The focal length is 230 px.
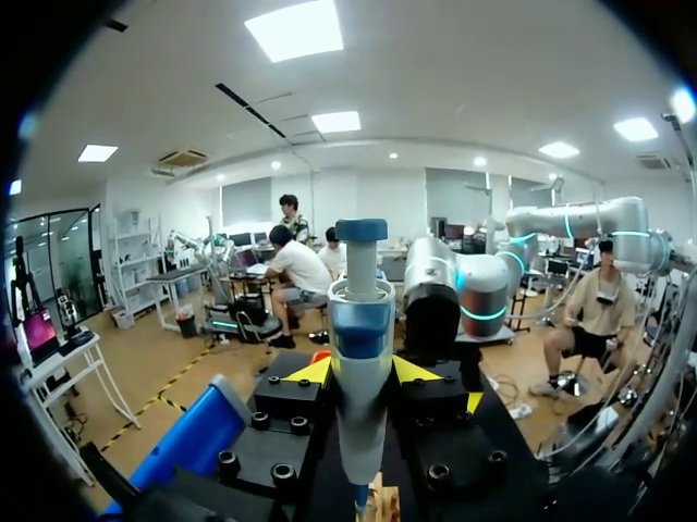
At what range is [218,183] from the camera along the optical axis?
481.0cm

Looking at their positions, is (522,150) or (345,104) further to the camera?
(522,150)

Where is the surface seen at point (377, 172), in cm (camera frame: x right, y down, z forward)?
(41.7, -230.3, 499.8)

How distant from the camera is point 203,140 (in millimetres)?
2357

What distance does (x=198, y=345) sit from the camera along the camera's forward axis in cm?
209.0

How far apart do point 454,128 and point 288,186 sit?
403.9cm

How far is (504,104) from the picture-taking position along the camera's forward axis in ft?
5.627

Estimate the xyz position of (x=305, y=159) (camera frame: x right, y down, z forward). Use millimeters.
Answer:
(-1049, -2196, 4046)

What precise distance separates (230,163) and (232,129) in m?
1.317

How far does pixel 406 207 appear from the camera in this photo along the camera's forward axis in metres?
5.165

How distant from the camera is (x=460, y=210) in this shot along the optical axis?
16.954ft

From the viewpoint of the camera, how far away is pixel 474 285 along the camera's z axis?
0.378 m

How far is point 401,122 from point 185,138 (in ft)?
9.953

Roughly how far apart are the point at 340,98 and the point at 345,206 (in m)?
3.208

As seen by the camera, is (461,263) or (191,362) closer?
(461,263)

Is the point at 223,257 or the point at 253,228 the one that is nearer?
the point at 223,257

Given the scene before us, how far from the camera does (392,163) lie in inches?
183.58

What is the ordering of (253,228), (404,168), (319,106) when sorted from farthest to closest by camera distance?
(253,228) > (404,168) > (319,106)

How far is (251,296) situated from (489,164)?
5164mm

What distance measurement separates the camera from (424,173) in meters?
4.968

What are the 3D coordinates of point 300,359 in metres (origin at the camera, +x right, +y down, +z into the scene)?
(-0.205, 0.305, 0.744)

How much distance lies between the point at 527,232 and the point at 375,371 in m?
0.726

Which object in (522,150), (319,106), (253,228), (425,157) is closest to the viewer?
(319,106)
